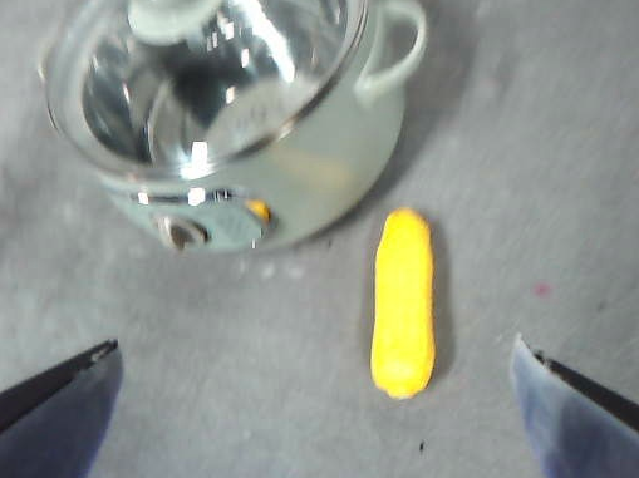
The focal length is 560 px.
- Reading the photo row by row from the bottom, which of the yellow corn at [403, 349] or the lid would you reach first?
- The yellow corn.
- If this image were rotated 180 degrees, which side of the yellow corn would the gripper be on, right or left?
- Right.
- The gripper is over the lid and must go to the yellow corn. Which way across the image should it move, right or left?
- Right.
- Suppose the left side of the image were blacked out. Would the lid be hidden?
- Yes.
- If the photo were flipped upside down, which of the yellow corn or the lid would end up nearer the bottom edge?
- The lid.
